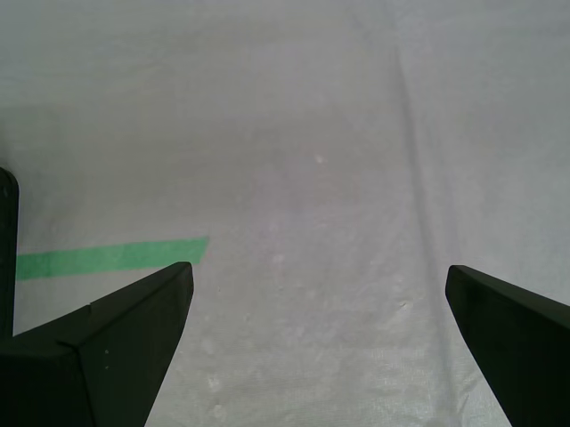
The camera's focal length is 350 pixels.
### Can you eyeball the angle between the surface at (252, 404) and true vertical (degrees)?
90

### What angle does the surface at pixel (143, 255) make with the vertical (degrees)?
90

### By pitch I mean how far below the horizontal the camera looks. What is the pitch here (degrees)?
80

